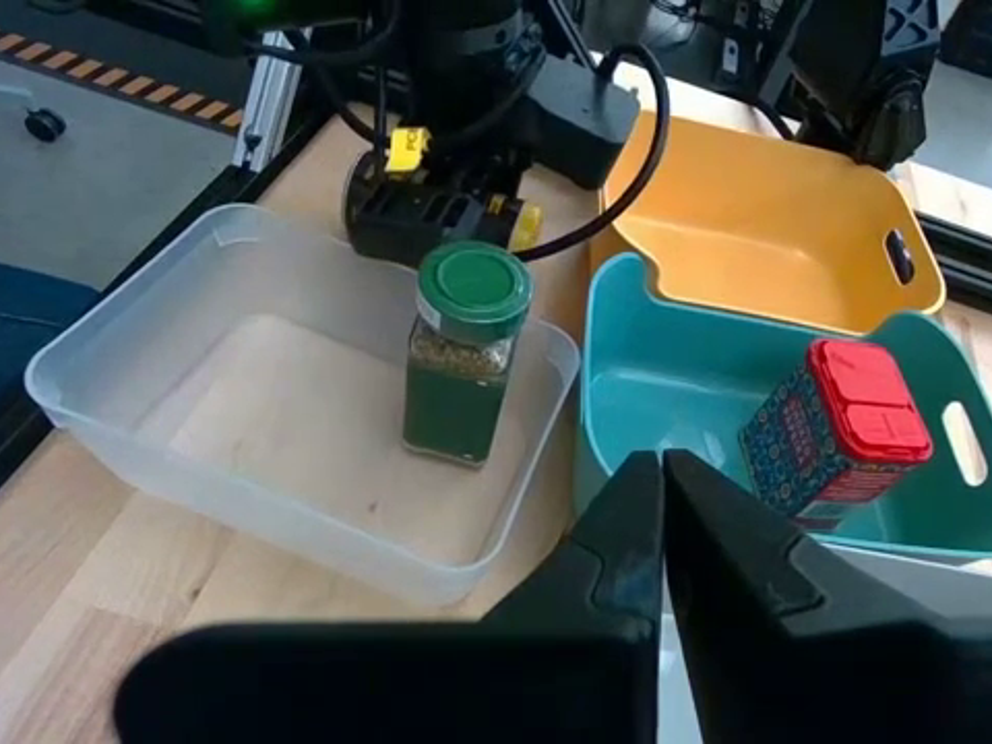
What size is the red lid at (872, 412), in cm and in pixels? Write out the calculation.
Real span ≈ 6.3 cm
Opposite edges: (840, 341), (895, 462)
Apparent span = √((895 − 840)² + (462 − 341)²) = 133 px
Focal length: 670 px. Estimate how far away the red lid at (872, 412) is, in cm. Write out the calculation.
Distance = focal length × real span ÷ apparent span = 670 × 6.3 ÷ 133 = 31.7 cm
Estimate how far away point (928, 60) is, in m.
0.40
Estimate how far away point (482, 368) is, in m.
0.27
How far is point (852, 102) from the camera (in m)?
0.41
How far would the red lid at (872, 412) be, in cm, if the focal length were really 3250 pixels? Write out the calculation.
Distance = focal length × real span ÷ apparent span = 3250 × 6.3 ÷ 133 = 153.9 cm
